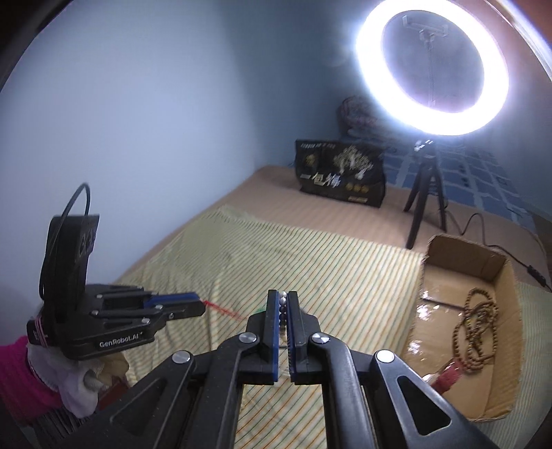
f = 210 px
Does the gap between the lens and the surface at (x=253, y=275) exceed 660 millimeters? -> no
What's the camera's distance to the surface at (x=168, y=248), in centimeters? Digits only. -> 49.0
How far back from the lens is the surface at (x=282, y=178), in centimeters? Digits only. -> 67.8
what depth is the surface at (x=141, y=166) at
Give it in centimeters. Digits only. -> 44.0
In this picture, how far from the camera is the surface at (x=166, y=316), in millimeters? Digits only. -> 156
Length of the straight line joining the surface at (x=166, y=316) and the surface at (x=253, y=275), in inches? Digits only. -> 8.8
